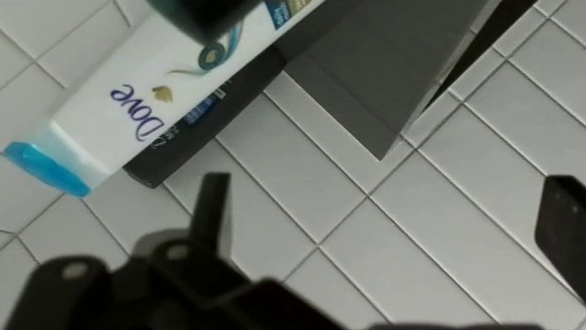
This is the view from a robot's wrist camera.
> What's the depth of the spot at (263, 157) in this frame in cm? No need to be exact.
Close to 64 cm.
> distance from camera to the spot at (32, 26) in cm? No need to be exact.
Estimated at 38 cm.
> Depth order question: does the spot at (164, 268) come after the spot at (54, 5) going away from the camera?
no
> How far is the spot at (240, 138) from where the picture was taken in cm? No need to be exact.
Roughly 64 cm from the viewpoint.
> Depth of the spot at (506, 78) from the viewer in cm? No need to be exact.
About 66 cm from the camera.
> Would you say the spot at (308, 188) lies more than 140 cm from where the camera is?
no
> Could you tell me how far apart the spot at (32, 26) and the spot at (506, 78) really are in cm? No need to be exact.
It comes to 51 cm.
